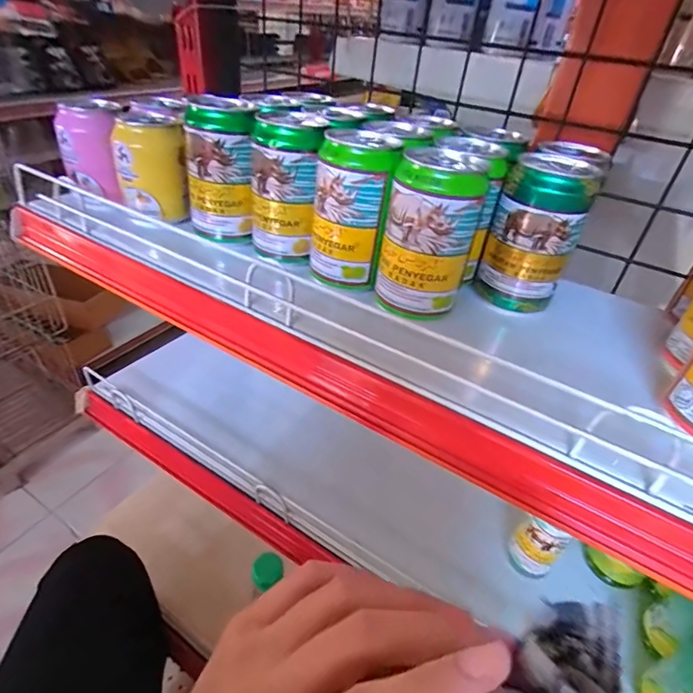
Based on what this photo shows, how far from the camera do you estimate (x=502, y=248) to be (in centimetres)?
34.2

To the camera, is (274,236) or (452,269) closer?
(452,269)

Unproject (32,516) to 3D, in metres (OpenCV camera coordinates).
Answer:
(-0.808, 0.437, 1.108)

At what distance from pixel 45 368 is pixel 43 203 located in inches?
40.40

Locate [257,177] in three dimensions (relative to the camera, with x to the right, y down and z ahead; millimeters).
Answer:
(-71, -136, 347)

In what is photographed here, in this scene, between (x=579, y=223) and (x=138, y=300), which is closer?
(x=579, y=223)

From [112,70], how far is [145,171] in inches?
46.73

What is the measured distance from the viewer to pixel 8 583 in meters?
1.025

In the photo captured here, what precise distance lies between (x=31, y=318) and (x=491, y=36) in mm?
1189

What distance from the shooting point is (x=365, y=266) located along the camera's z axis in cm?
34.5

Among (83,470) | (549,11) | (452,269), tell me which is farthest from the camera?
(83,470)

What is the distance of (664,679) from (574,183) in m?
0.383

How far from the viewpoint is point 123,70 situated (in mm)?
1291

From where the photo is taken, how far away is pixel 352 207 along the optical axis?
12.39 inches

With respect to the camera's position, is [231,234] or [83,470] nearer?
[231,234]

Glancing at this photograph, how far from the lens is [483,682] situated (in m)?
0.114

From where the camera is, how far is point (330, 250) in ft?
1.115

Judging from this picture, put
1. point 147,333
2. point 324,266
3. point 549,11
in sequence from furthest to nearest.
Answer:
1. point 147,333
2. point 549,11
3. point 324,266

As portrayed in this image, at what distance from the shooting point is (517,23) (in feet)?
1.402

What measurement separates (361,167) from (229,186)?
0.128 meters

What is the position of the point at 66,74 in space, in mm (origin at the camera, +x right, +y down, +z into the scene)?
(-721, -700, 1110)

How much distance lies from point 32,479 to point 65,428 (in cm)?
15.4

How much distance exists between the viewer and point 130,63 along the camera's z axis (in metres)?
1.359
